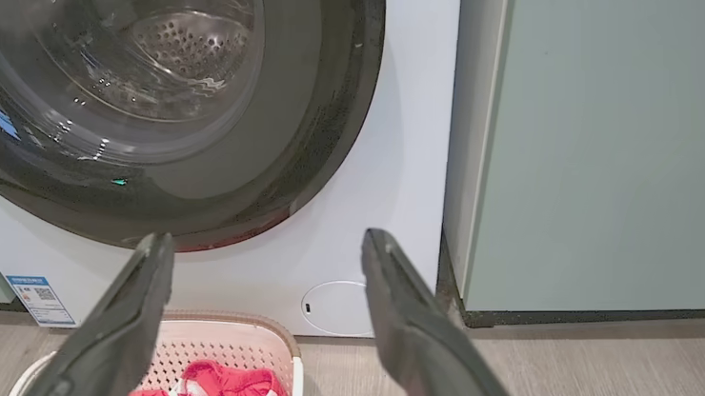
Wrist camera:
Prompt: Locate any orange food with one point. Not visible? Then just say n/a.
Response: n/a

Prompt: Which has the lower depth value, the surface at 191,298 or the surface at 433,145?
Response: The surface at 433,145 is closer.

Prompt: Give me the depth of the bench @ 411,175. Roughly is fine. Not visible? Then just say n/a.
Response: n/a

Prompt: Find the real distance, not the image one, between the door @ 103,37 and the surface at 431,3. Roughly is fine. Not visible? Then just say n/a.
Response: Roughly 0.31 meters.

